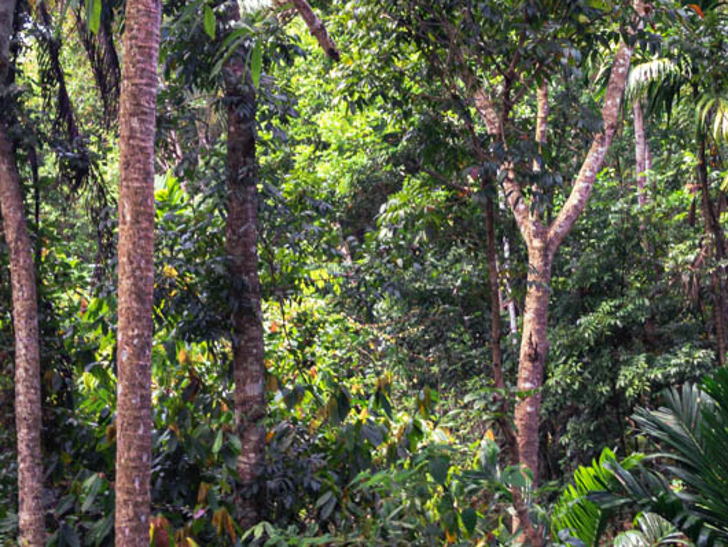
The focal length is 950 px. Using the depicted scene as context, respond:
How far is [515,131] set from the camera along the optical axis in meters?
5.48

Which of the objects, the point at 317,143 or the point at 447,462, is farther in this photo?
the point at 317,143

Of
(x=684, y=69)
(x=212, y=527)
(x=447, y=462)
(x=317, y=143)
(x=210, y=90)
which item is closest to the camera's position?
(x=447, y=462)

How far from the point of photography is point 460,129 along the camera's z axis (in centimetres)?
511

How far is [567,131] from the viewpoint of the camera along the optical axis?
581cm

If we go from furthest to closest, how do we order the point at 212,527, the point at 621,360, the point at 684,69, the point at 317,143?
the point at 621,360 > the point at 317,143 > the point at 684,69 > the point at 212,527

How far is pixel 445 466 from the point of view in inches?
117

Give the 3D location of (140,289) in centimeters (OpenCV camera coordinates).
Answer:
(-79, 6, 351)

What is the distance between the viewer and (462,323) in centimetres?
1371

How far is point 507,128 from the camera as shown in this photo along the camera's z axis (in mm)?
5075

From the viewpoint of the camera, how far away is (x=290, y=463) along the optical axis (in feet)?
14.9

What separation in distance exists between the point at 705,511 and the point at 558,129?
98.6 inches

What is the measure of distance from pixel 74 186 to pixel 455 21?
2.32 m

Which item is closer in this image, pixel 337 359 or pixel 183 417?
pixel 183 417

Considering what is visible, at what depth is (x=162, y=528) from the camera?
4.24 metres

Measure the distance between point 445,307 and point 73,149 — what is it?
8.53 m

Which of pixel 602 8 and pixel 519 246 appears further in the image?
pixel 519 246

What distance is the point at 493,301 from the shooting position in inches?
179

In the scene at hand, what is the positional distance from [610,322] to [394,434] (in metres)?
8.42

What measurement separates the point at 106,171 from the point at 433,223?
3.97 metres

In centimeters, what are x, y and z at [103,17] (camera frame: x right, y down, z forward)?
(-141, -139, 550)

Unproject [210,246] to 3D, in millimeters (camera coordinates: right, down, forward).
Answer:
(-751, -126, 4868)

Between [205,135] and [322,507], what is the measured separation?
2.69 meters
